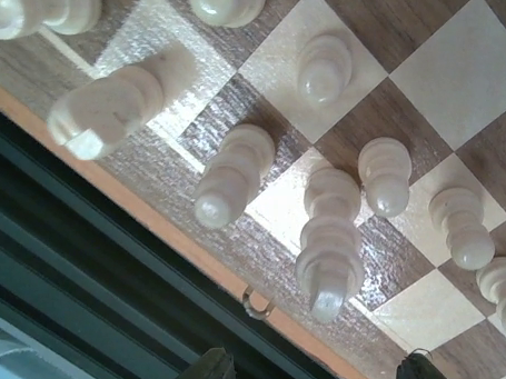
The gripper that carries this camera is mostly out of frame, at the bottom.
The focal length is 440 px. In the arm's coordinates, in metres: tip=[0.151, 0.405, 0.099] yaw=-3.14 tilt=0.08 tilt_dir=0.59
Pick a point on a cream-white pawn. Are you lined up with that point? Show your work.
Cream-white pawn: at (6, 5)
Where the gripper would land: (332, 237)
Offset right in the picture: about -0.069 m
Offset up in the picture: about 0.072 m
Picture right, in the arm's axes = (cos(yaw), sin(yaw)) = (cos(-3.14), sin(-3.14)) = (-1.000, -0.002)
Picture up, in the arm's axes = (-sin(yaw), cos(yaw)) = (0.002, -1.000)
Move = offset right * picture right + offset up * picture up = -0.069 * (-1.000, -0.002) + 0.072 * (0.002, -1.000) = (0.069, -0.072) m
New position = tip + move = (0.151, 0.405) + (0.069, -0.072) = (0.220, 0.333) m
Distance to move = sqrt(0.069^2 + (-0.072)^2) = 0.100 m
Lined up (within 0.02 m)? 0.100 >= 0.02, so no
